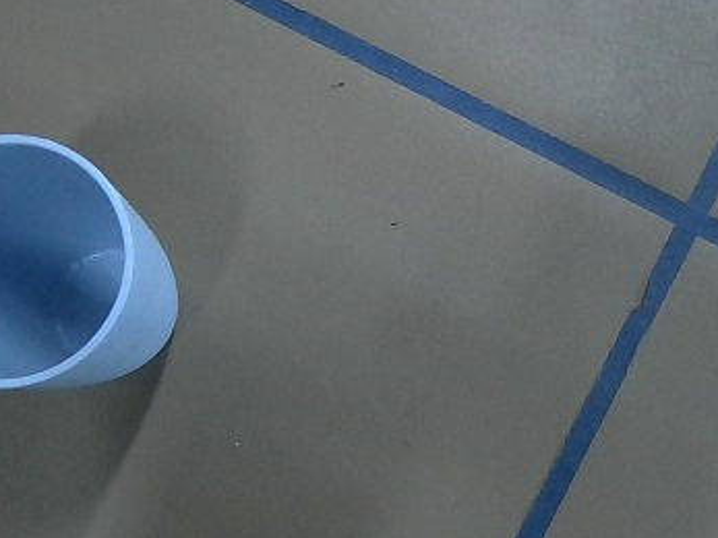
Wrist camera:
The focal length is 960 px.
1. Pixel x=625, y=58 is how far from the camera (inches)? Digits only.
16.1
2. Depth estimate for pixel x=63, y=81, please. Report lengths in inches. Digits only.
16.7
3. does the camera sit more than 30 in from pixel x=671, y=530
No.
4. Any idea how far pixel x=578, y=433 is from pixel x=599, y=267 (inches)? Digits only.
2.7
